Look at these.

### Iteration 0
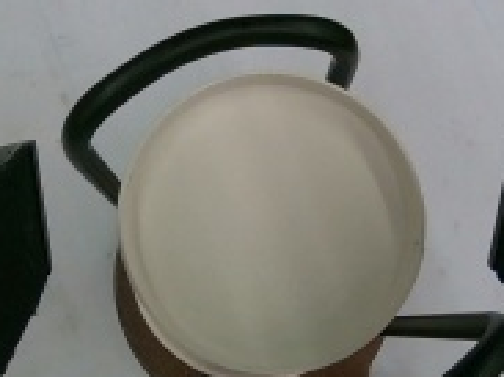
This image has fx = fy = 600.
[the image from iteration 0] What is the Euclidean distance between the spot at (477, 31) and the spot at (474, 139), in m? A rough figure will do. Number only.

0.05


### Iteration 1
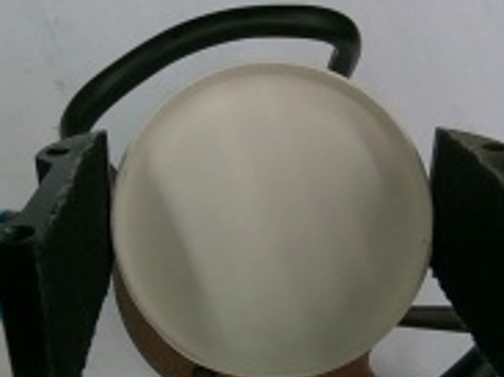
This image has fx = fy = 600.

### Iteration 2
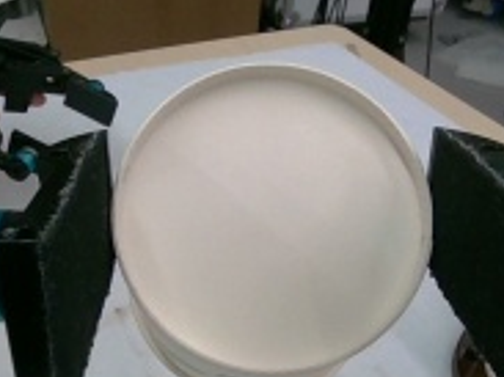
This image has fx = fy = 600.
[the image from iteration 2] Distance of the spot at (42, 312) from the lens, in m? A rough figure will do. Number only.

0.07


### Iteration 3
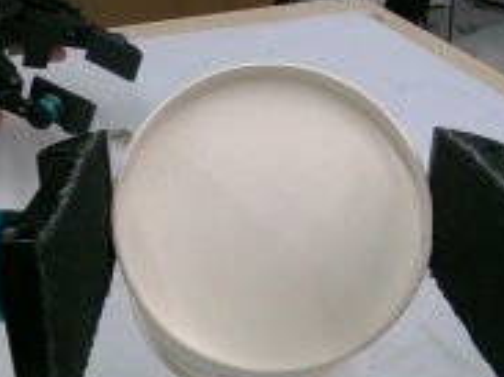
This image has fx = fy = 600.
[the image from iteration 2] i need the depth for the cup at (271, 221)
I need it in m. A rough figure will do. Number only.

0.10


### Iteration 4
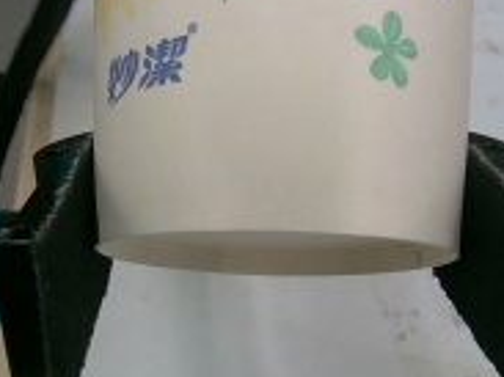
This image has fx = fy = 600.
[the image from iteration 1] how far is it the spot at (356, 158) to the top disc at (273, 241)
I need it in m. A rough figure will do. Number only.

0.02


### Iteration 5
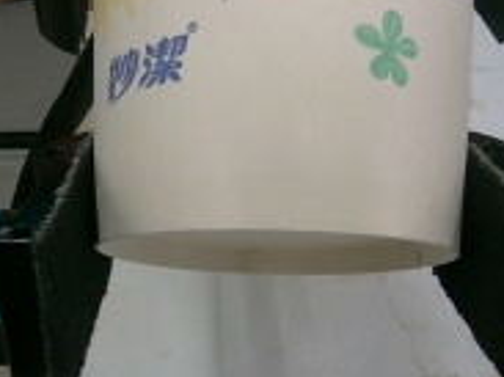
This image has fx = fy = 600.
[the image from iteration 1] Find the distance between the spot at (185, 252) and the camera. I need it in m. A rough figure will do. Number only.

0.10

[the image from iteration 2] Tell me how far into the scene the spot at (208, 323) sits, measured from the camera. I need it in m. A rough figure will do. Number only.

0.10

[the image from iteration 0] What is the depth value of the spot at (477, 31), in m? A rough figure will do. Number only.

0.27

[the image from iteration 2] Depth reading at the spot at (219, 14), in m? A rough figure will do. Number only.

2.24

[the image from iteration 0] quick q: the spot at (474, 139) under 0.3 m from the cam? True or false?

true

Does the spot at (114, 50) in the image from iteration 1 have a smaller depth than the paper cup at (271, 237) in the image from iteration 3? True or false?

false

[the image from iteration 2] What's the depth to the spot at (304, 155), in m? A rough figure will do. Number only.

0.11

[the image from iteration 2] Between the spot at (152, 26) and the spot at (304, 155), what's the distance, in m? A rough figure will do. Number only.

2.15

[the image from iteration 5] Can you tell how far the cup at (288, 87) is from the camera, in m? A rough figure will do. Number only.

0.07

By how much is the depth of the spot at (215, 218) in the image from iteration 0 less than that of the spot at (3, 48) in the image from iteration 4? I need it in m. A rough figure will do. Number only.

1.59

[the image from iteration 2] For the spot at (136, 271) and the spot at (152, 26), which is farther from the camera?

spot at (152, 26)

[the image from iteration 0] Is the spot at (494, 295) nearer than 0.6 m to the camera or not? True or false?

true

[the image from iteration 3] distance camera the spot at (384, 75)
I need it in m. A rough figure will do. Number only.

0.56

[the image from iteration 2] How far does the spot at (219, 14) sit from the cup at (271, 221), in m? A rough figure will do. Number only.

2.23

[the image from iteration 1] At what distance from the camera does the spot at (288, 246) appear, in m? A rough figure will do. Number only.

0.10

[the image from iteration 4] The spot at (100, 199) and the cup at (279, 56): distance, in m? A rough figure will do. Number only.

0.03

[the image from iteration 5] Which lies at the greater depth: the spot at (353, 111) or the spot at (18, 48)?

spot at (18, 48)

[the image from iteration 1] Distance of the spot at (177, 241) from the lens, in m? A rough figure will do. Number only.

0.10

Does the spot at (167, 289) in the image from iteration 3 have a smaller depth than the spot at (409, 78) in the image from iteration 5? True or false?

false

